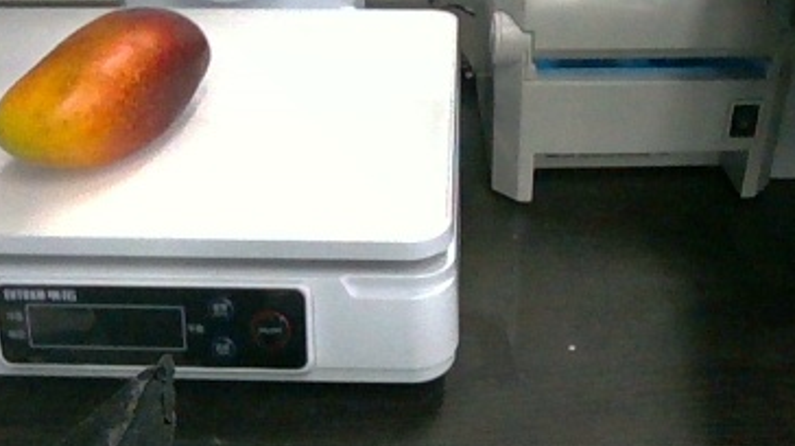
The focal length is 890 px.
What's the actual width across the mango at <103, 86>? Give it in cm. 6.1 centimetres
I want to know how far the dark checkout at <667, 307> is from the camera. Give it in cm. 46.6 centimetres
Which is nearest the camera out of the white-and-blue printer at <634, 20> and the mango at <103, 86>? The mango
